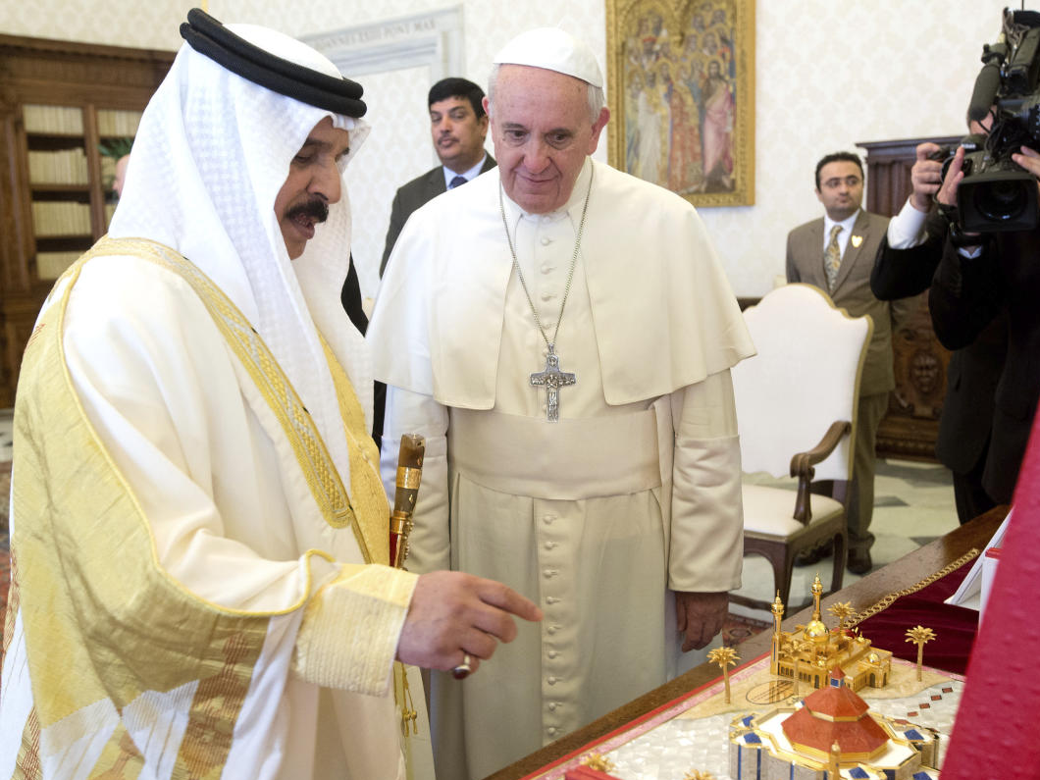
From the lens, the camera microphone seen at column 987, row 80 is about 2.53 metres away.
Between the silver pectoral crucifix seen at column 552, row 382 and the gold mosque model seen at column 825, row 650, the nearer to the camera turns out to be the gold mosque model.
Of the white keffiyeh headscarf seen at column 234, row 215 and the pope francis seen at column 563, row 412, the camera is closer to the white keffiyeh headscarf.
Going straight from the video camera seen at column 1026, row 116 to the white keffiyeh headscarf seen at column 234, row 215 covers 1.20 metres.
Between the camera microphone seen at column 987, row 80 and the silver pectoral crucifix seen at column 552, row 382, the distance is 0.83 metres.
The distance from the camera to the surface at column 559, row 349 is 2.54 metres.
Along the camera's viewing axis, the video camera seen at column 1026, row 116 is 2.41 metres out.
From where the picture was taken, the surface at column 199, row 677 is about 1.69 metres away.
